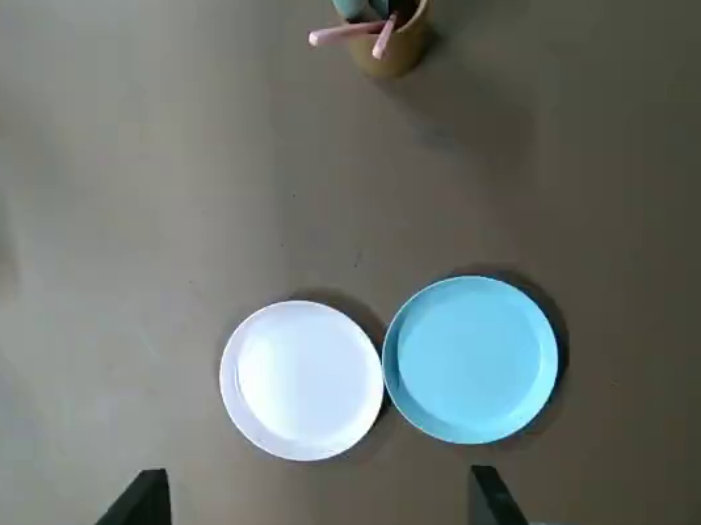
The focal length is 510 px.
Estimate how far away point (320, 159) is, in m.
0.54
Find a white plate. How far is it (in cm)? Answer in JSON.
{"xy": [301, 366], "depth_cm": 57.4}
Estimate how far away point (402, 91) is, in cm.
52.1
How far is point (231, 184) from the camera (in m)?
0.56
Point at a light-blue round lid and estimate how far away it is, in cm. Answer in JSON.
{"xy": [470, 360], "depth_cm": 55.1}
